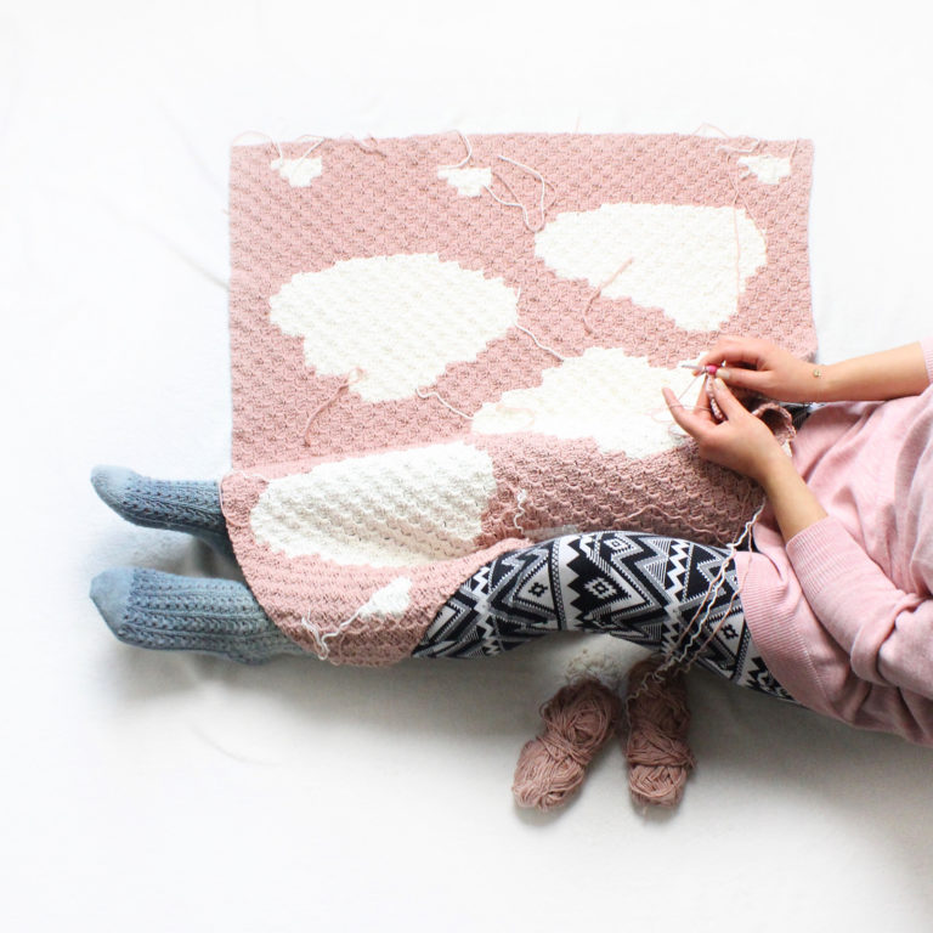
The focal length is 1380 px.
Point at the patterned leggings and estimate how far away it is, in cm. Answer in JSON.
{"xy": [605, 604], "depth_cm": 173.6}
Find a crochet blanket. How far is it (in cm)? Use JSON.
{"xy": [484, 356], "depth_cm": 197.6}
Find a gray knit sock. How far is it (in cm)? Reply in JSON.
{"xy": [188, 614], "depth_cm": 184.1}
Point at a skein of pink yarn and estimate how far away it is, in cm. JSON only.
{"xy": [657, 734], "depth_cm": 182.4}
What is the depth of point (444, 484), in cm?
180.2
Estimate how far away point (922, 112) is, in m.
2.111
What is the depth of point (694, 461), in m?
1.788
